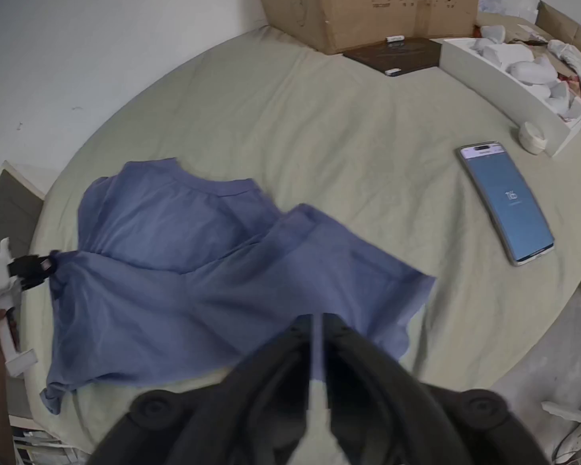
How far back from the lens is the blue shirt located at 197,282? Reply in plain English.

The range from the camera to the blue shirt located at 197,282 is 9.3 in.

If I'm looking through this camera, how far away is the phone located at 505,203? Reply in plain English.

In camera coordinates, the phone located at 505,203 has a depth of 6.5 in.

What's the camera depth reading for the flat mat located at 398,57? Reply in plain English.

In this image, the depth of the flat mat located at 398,57 is roughly 13.1 in.

